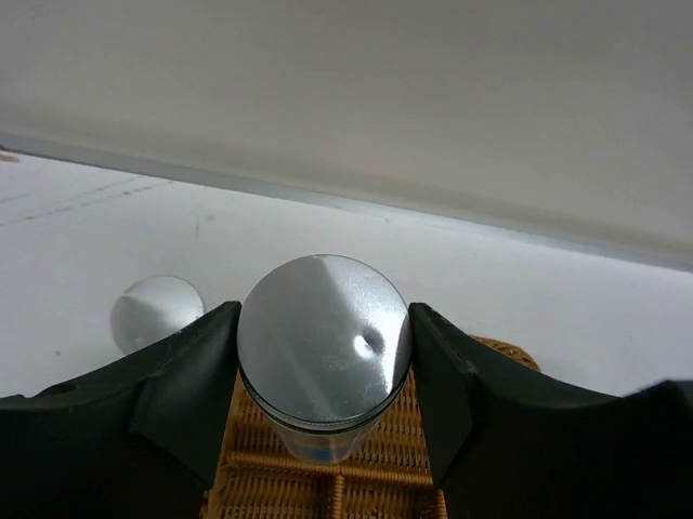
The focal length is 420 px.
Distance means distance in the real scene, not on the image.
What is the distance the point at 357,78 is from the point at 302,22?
71mm

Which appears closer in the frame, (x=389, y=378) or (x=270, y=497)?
(x=389, y=378)

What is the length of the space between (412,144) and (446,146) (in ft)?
0.125

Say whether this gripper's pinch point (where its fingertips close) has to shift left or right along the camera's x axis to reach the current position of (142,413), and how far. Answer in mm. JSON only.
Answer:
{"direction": "left", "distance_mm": 32}

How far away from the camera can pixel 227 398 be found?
0.134 metres

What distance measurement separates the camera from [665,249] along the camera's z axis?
22.89 inches

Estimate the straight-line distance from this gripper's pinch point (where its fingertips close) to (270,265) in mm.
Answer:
332

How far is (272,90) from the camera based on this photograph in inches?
16.57

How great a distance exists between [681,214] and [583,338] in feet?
0.668

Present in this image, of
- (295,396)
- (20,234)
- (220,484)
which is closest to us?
(295,396)

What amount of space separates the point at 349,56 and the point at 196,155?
23.5 centimetres

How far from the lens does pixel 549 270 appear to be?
1.767 feet

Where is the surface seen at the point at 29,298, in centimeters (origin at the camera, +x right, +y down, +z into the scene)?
(-30.2, 3.3, 40.8)

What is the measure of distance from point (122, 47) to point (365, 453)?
1.430ft

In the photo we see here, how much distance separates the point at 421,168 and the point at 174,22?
0.959 feet

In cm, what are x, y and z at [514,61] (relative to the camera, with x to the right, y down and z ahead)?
(15.4, -17.9, 36.6)

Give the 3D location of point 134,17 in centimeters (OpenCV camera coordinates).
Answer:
(-17.9, -21.8, 36.7)

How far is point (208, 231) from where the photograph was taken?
0.481 m

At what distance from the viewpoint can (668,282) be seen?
0.568 m

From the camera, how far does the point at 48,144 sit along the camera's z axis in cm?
50.4

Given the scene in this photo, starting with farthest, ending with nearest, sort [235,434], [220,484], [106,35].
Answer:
[106,35]
[235,434]
[220,484]

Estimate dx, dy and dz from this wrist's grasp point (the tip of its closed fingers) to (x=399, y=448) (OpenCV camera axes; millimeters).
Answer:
(59, 148, 228)

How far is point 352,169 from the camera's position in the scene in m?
0.513

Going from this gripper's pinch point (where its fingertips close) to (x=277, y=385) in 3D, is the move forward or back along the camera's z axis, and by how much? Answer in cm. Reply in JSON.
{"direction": "back", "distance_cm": 2.5}

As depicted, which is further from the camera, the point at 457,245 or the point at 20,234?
the point at 457,245

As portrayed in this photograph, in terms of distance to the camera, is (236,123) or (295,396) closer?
(295,396)

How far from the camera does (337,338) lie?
12.9 centimetres
